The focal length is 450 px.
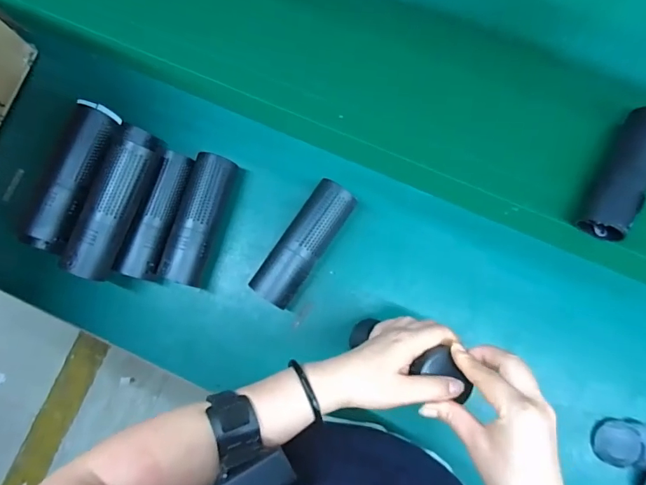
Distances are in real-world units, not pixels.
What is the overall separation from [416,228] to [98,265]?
38.9cm

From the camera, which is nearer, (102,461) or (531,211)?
(102,461)

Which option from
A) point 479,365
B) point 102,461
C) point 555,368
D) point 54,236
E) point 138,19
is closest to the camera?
point 102,461

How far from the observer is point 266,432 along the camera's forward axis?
35.8 centimetres

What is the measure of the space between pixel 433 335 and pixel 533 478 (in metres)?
0.128

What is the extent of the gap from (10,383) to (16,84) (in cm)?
105.8

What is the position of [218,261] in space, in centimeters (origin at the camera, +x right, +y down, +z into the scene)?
(-13.8, 2.6, 58.1)

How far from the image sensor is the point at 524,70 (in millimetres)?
635

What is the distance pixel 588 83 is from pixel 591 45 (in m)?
0.067

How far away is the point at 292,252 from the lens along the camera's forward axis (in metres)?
0.532

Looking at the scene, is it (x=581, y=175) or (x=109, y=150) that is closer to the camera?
(x=109, y=150)

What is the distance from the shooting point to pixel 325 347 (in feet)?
1.824

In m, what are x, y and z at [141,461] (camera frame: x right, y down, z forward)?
(-0.130, 0.156, 0.313)

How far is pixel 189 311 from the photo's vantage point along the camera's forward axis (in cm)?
57.1

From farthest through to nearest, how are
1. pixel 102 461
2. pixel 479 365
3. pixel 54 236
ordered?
pixel 54 236 → pixel 479 365 → pixel 102 461

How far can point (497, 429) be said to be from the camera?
34.3cm

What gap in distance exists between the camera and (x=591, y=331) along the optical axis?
56.2cm

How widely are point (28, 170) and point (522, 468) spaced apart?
66.9cm

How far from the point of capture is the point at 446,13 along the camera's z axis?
63.7 centimetres

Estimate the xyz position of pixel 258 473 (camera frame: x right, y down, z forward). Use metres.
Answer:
(-0.047, 0.166, 0.320)

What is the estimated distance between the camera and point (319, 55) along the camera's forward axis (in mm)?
662

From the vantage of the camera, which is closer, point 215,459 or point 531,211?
point 215,459

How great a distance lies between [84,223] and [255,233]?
0.667 ft
